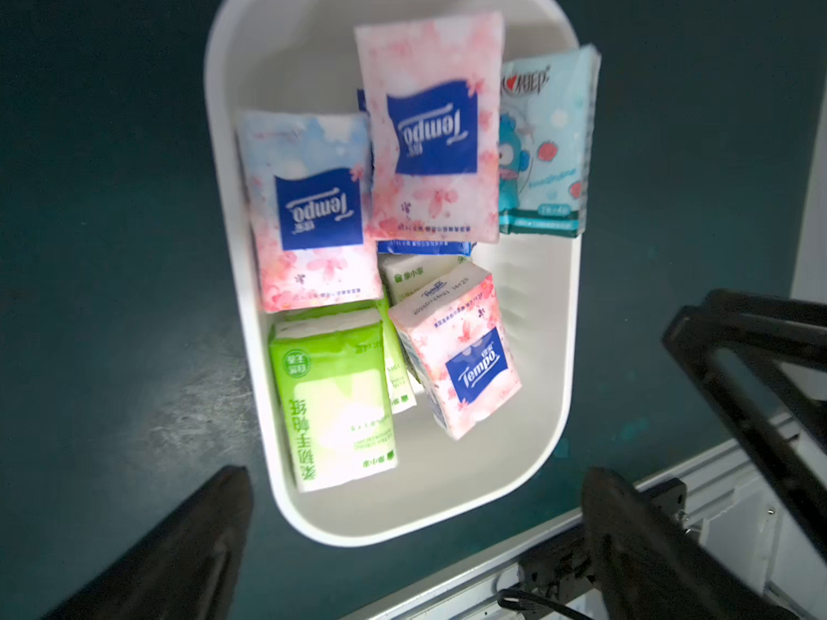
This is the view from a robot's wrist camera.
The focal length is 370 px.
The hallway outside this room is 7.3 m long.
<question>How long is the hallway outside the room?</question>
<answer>7.3 m</answer>
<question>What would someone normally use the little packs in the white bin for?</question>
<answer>They hold paper tissues, which are used for things like blowing your nose or wiping your hands.</answer>
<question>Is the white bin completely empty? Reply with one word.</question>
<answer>No</answer>
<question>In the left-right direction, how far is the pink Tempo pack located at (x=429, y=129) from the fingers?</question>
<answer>Right 0.4 centimeters</answer>
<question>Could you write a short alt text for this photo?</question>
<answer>An overhead view of a white plastic bin holding several colourful packs on a dark green surface.</answer>
